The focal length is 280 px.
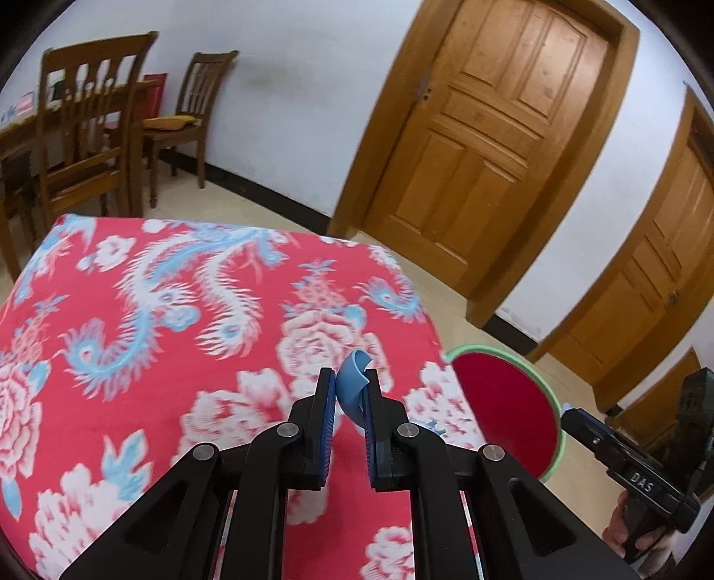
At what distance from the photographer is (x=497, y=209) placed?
4.059 feet

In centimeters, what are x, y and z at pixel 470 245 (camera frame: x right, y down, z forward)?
(66.5, -33.7, 140.6)

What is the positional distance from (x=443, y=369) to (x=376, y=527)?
0.193 meters

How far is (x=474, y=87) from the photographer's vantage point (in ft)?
3.134

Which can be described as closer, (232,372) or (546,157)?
(232,372)

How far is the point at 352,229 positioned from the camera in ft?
5.039

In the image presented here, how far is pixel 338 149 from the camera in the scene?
1197mm

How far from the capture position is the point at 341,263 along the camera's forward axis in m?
0.385

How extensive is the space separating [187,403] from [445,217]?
4.907 feet

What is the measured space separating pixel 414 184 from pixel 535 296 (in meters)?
0.880

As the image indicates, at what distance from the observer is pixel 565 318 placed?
1141 mm

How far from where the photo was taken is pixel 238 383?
0.211 meters

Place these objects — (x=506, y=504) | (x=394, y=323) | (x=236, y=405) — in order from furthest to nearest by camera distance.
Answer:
(x=394, y=323), (x=236, y=405), (x=506, y=504)

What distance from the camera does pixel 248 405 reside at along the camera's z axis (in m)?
0.201

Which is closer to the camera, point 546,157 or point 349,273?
point 349,273

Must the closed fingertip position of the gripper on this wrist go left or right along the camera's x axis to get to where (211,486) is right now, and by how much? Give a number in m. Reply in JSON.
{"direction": "left", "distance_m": 0.037}

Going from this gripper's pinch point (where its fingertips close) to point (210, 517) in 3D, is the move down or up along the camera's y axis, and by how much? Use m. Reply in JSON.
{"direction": "down", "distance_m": 0.019}

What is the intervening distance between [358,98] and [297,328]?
122.9 cm

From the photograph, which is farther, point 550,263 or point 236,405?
point 550,263

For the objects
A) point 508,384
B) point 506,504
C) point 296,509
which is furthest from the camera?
point 508,384

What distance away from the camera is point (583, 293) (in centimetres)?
103.4

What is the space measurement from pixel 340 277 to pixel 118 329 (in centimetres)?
27.3

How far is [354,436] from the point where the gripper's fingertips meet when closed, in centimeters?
11.2

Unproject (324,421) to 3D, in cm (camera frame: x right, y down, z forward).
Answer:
(-0.9, 3.9, 8.7)

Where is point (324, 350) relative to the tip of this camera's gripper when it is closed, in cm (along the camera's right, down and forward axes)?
(-2.6, 0.9, 13.9)

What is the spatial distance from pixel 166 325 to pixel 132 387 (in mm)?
72

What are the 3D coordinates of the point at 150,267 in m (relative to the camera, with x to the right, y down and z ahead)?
(-0.233, -0.044, 0.256)
